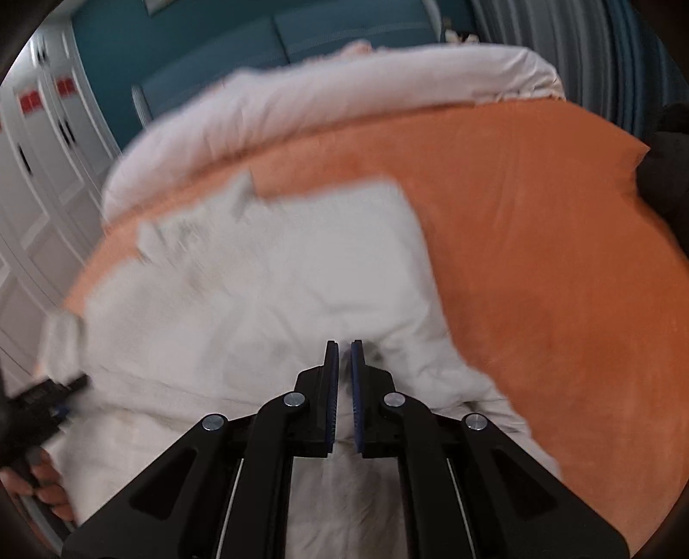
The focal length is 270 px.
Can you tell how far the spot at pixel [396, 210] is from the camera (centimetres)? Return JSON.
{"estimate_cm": 19.0}

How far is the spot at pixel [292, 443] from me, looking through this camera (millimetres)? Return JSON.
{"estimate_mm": 63}

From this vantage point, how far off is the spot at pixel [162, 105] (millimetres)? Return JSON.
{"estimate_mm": 1067}

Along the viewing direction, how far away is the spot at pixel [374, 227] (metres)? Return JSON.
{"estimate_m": 0.180}

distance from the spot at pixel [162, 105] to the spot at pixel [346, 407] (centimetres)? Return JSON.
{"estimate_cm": 184.3}

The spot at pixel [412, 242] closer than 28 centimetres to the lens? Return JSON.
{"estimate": true}

